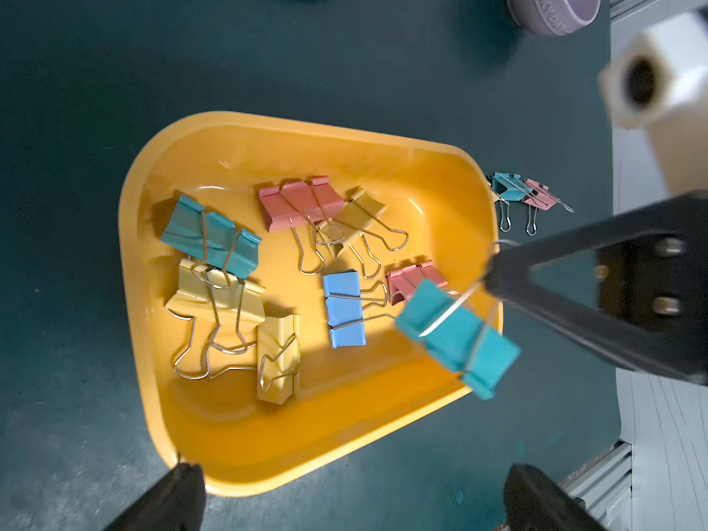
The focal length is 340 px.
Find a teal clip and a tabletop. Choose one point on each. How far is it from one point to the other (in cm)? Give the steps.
Teal clip: pixel (456, 334), depth: about 13.7 cm
Tabletop: pixel (5, 260), depth: about 15.5 cm
Offset across the image: about 20.2 cm
Depth offset = 15.5 - 13.7 = 1.8 cm
Straight-line distance = sqrt(offset across the image^2 + depth offset^2) = sqrt(20.2^2 + 1.8^2) = 20.3 cm
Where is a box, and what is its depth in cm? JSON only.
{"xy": [199, 418], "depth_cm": 19.5}
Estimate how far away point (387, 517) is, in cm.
28.5
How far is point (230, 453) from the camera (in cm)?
17.5
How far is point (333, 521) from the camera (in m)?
0.256
